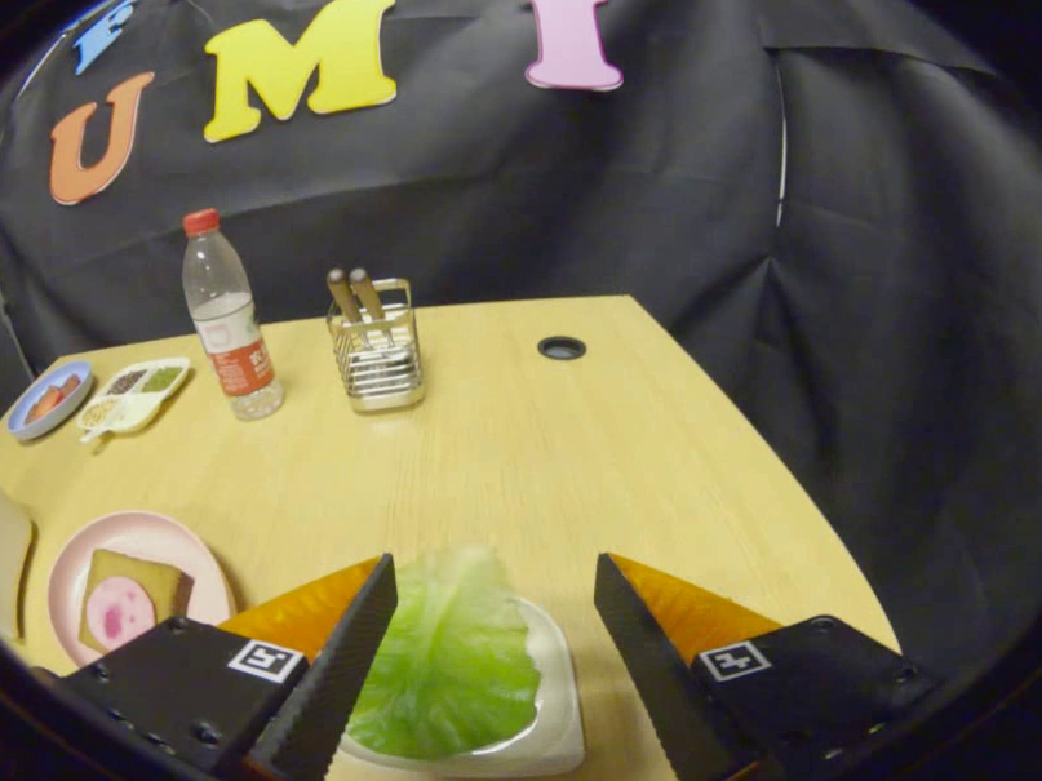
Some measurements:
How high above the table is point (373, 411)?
Around 0.0 centimetres
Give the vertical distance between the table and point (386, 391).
Around 2.5 centimetres
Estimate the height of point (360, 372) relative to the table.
Around 4.6 centimetres
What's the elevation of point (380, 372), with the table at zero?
Around 4.4 centimetres
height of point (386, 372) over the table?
Around 4.3 centimetres
